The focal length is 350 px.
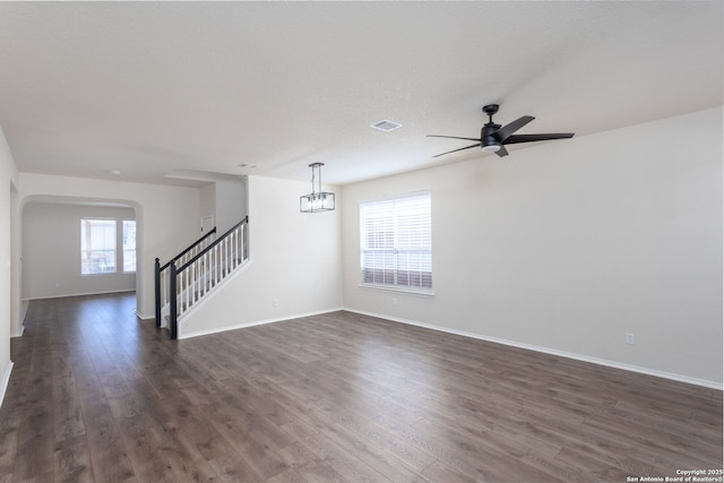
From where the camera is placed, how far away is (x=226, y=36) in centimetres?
204

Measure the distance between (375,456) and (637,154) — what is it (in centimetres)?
394

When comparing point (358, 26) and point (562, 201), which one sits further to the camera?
point (562, 201)

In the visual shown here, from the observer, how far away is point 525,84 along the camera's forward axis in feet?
8.96

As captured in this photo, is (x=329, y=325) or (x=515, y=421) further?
(x=329, y=325)

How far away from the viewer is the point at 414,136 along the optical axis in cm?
399

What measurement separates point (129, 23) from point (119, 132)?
2.22 m

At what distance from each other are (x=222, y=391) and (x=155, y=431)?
0.75m

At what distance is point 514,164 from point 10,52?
492 centimetres

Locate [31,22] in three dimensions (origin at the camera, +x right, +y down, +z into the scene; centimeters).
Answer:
(-174, -115, 186)

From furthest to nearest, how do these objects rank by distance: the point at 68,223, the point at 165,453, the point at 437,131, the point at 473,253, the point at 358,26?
the point at 68,223 → the point at 473,253 → the point at 437,131 → the point at 165,453 → the point at 358,26

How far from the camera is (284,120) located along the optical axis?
136 inches

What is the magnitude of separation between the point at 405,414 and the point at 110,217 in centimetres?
1100

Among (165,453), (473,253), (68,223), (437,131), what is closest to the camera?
(165,453)

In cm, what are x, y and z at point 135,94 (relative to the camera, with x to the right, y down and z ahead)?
(-178, -115, 277)

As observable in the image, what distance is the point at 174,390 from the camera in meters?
3.46

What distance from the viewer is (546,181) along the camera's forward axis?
444cm

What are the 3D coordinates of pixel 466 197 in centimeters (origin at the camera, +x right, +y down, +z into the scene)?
(157, -66, 532)

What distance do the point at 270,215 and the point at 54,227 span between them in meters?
7.40

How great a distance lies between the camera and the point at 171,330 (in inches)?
213

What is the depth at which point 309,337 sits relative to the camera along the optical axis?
5.31 m

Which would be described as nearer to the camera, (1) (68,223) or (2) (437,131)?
(2) (437,131)

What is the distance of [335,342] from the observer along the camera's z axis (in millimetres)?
5066
